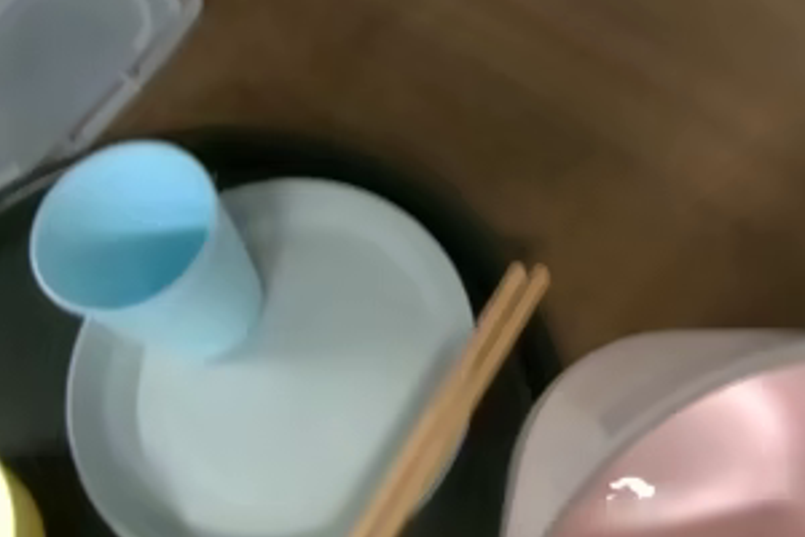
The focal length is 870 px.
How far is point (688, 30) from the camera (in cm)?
47.9
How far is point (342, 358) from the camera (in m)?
0.407
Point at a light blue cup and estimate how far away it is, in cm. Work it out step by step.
Location: (138, 253)
Opposite edges: (89, 160), (186, 354)
Apparent size = sqrt((186 - 89)^2 + (354 - 160)^2) = 217 px
Actual size ≈ 9.1 cm
Distance from the camera = focal length * actual size / apparent size = 870 * 9.1 / 217 = 36.5 cm
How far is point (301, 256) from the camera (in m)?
0.426
